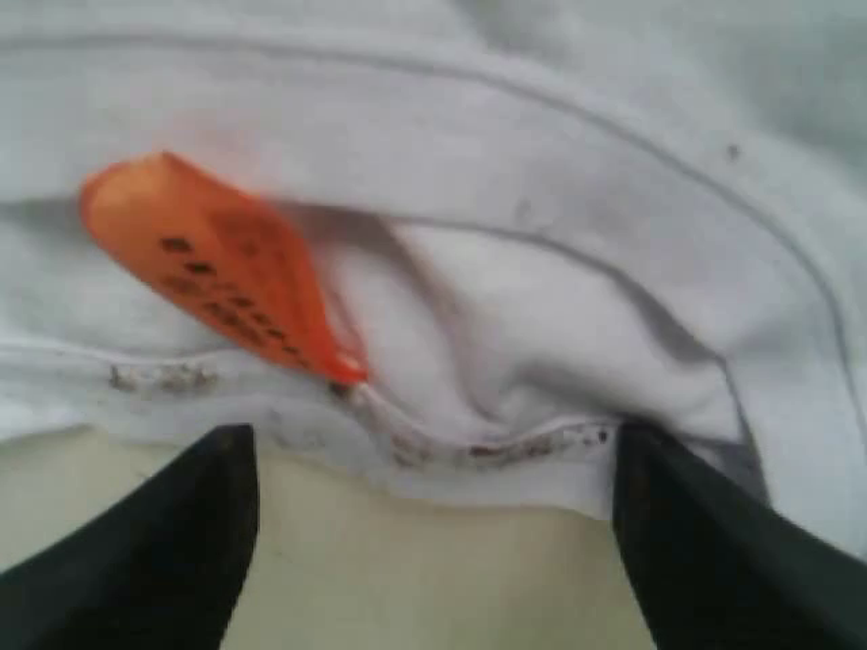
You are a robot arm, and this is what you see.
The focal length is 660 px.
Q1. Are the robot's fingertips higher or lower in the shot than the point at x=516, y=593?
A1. higher

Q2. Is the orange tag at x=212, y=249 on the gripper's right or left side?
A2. left

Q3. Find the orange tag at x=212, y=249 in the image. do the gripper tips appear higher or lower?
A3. lower

